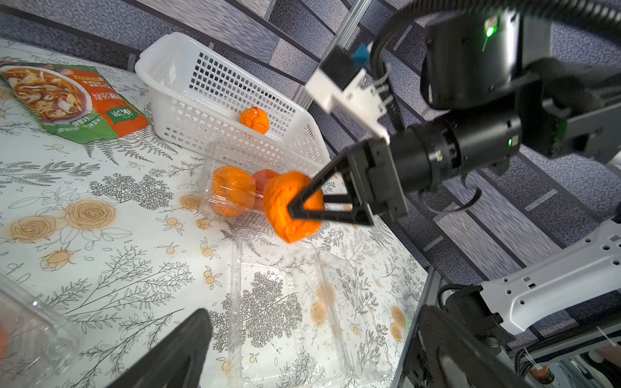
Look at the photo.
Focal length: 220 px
Prompt: Nearer to camera: the spot at 179,116, or the spot at 74,351?
Response: The spot at 74,351.

Prompt: Give an estimate of the distance between the spot at 147,123 and the spot at 108,145.
Response: 3.3 inches.

Prompt: Give me the range from the camera to the spot at 331,97.
Response: 7.3 inches.

Prompt: Report the depth value at the spot at 147,123.
Response: 14.7 inches.

